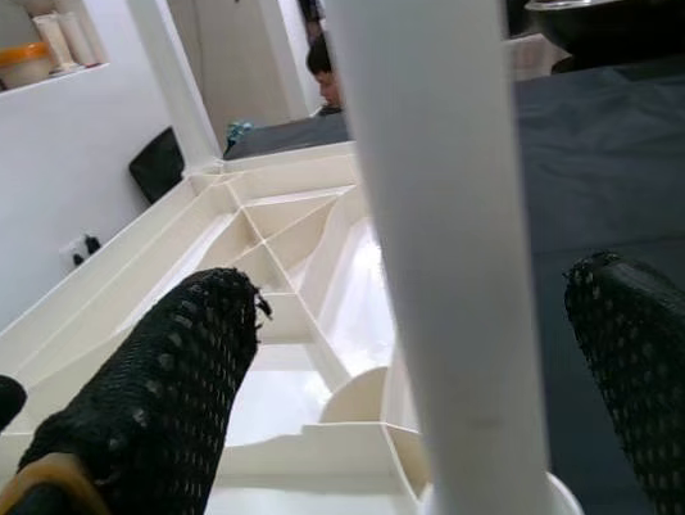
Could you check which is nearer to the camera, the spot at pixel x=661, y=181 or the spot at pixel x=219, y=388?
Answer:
The spot at pixel x=219, y=388 is nearer.
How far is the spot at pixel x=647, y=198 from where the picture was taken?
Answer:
Around 40.7 centimetres.
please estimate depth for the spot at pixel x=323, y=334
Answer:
Approximately 31.4 centimetres.
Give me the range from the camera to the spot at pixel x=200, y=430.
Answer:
The camera is 7.4 centimetres from the spot at pixel x=200, y=430.
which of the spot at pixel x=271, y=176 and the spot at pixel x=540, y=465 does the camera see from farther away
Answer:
Farther: the spot at pixel x=271, y=176
